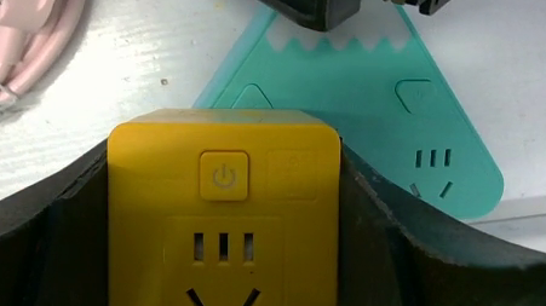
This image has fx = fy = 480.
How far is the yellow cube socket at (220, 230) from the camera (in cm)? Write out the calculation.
Real size ~ 5.5 cm
Endpoints: (109, 230), (337, 230)
Apparent size = 337 - 109 = 228 px
Distance = focal length * real size / apparent size = 480 * 5.5 / 228 = 11.6 cm
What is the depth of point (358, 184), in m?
0.10
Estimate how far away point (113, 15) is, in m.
0.21
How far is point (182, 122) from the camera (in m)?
0.12
